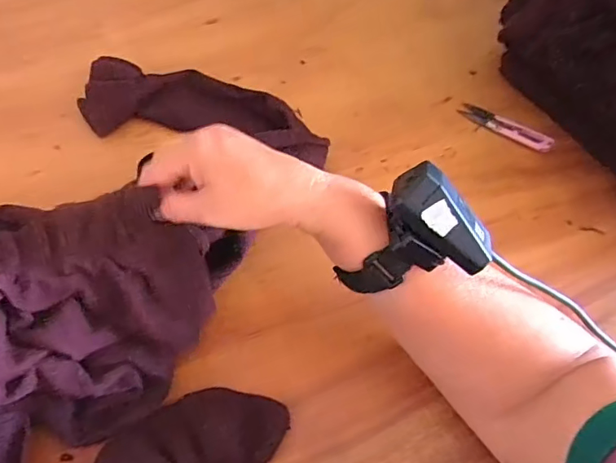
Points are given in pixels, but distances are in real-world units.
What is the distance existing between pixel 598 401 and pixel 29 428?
344 mm

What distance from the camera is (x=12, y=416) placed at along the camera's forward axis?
0.315m

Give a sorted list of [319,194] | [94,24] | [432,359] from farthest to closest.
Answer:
[94,24] → [432,359] → [319,194]

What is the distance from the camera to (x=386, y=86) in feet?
1.770

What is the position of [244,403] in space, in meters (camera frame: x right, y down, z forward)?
(-0.044, 0.120, 0.351)

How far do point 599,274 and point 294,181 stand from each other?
289mm

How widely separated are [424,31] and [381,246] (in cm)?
37.3

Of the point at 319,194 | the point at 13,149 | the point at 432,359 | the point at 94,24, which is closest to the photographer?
the point at 319,194

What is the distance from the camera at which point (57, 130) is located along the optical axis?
0.479 meters

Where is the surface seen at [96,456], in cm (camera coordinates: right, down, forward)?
(-13.9, 14.8, 33.0)

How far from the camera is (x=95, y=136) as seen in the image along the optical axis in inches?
18.92

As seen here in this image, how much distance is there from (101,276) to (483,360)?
0.251 m

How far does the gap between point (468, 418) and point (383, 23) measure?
0.439 meters

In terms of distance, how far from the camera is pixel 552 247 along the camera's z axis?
443 mm

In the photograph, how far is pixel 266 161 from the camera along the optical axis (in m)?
0.307

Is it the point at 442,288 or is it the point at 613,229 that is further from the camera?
the point at 613,229

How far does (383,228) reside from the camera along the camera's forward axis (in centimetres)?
30.5

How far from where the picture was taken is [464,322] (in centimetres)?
31.6

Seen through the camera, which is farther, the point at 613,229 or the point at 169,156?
the point at 613,229

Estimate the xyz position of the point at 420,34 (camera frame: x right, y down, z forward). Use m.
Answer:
(0.128, -0.225, 0.575)

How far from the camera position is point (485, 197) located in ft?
1.547

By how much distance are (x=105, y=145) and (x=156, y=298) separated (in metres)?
0.209

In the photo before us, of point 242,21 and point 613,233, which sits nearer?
point 613,233
